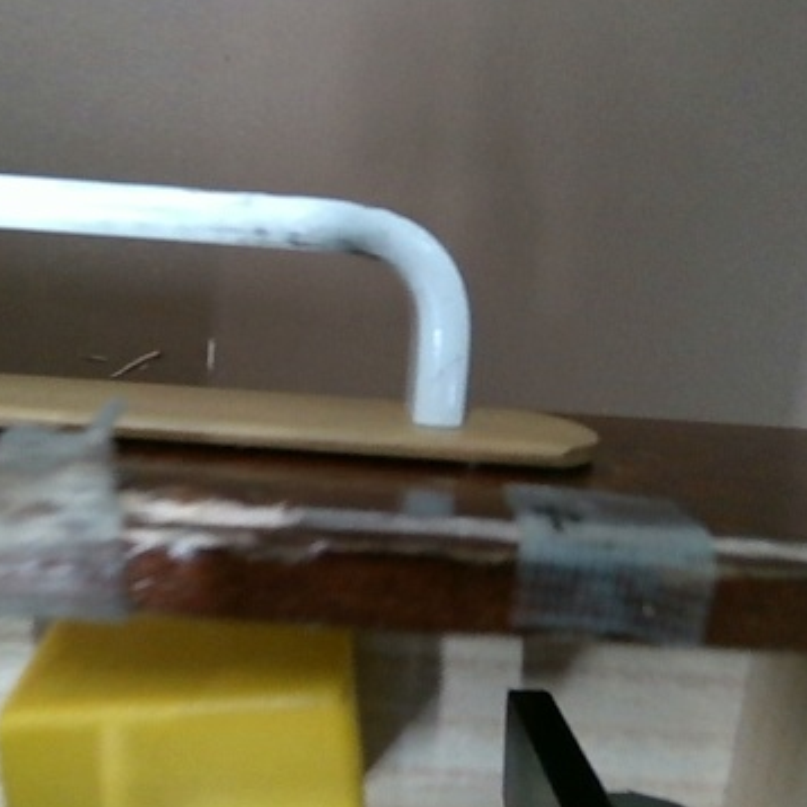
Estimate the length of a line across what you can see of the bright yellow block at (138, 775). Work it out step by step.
Real size ≈ 4.9 cm
Edges: (3, 775), (359, 775)
Size in pixels = 359 - 3 = 356 px
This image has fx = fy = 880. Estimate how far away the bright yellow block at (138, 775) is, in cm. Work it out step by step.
Depth = focal length × real size / size in pixels = 880 × 4.9 / 356 = 12.1 cm
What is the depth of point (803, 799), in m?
0.151
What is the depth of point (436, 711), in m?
0.173
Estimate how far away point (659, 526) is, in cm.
9.8
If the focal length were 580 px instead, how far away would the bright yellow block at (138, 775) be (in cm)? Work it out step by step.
Depth = focal length × real size / size in pixels = 580 × 4.9 / 356 = 8.0 cm
